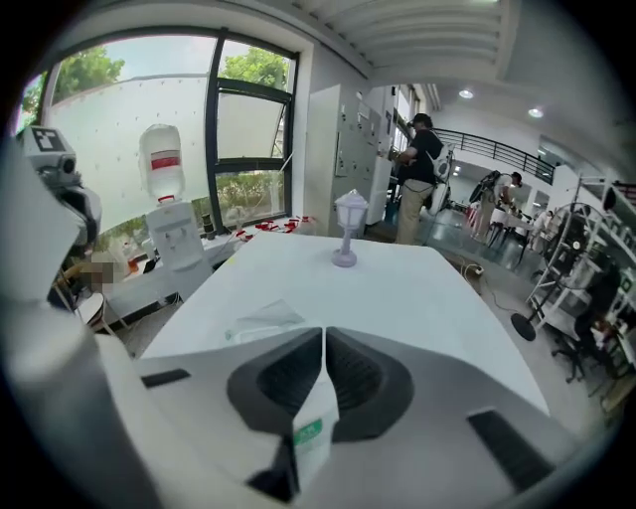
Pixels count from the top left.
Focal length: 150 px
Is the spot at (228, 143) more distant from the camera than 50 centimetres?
Yes
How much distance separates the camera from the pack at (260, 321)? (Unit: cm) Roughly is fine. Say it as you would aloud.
Nineteen centimetres
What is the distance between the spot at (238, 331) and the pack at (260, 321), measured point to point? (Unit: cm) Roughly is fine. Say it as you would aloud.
Three centimetres
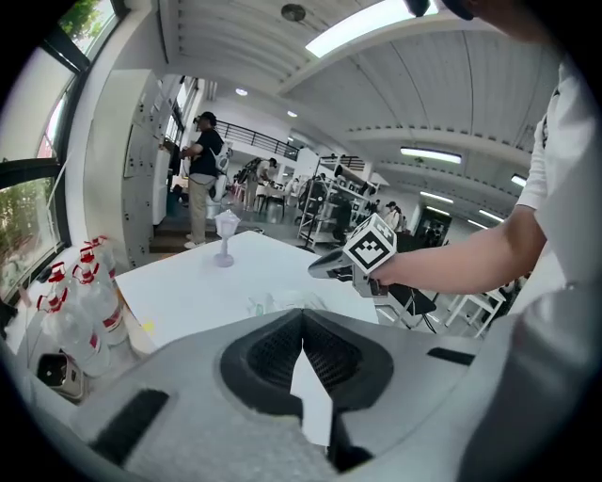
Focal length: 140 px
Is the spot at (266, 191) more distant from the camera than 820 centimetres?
No
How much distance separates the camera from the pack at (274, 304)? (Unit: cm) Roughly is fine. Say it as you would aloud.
Thirty-one centimetres
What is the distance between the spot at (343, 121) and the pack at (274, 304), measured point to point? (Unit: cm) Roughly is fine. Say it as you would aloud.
Three hundred seventy-eight centimetres
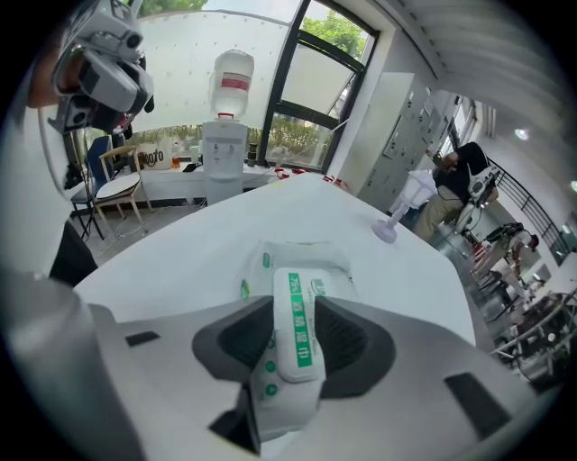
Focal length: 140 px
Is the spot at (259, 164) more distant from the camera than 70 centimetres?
Yes
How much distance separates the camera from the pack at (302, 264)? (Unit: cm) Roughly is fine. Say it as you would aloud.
Fifteen centimetres
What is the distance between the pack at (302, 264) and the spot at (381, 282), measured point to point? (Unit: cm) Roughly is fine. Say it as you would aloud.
Sixteen centimetres
